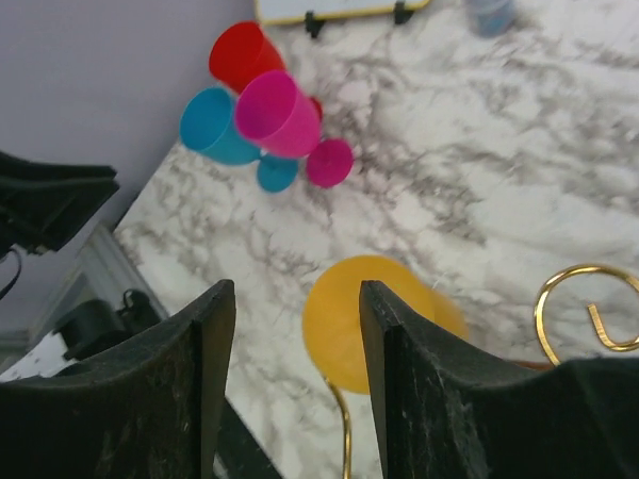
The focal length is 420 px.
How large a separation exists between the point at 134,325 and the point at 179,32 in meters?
0.49

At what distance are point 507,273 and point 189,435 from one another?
1.428ft

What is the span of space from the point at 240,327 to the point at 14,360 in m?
0.56

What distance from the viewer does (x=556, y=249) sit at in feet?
1.45

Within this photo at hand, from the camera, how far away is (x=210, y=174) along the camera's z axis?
70.3 cm

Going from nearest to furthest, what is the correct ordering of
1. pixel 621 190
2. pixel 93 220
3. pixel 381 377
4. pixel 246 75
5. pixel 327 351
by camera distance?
pixel 381 377 < pixel 327 351 < pixel 621 190 < pixel 246 75 < pixel 93 220

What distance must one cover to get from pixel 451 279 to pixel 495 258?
0.178 feet

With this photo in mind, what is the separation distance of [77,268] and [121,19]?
1.528 ft

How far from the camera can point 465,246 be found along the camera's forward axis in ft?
1.59

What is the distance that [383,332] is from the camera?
105 millimetres

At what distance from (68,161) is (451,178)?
61.3 centimetres

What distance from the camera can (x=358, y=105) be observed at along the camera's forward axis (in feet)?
1.96

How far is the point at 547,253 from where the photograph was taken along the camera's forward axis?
44.4 centimetres

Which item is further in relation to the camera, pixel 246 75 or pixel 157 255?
pixel 157 255

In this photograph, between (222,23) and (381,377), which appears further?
(222,23)

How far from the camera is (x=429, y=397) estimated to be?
0.223ft

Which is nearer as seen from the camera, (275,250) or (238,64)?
(238,64)

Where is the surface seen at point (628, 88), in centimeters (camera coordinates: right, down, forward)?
(33.2, -16.2, 44.5)

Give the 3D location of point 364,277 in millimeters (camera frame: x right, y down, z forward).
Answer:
(25, 21, 235)

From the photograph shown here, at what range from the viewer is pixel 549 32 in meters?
0.50

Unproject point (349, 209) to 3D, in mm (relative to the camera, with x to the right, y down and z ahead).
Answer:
(41, -41, 566)

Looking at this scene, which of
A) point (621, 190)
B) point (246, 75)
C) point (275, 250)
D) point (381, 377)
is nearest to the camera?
point (381, 377)

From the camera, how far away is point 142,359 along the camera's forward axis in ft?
0.26
